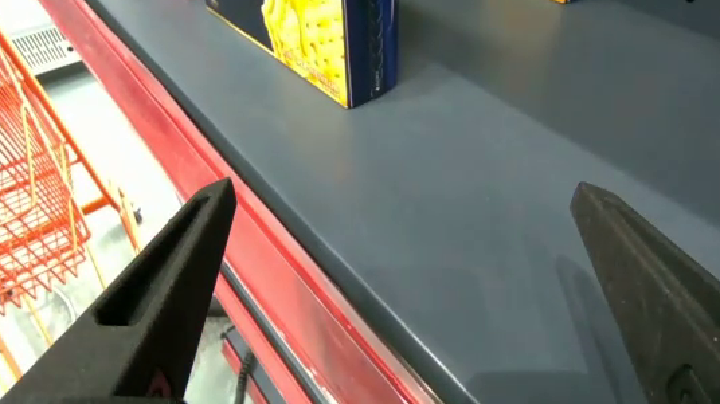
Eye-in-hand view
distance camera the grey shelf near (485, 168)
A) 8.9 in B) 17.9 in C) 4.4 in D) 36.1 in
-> A) 8.9 in
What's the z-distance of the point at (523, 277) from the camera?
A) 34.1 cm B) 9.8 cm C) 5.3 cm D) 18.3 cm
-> D) 18.3 cm
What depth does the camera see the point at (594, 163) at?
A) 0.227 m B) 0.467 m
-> A) 0.227 m
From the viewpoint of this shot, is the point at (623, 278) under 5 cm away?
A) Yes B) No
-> B) No
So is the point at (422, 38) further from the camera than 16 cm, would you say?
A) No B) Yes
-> B) Yes
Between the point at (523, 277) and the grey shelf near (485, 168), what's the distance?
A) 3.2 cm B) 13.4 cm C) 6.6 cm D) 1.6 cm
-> C) 6.6 cm
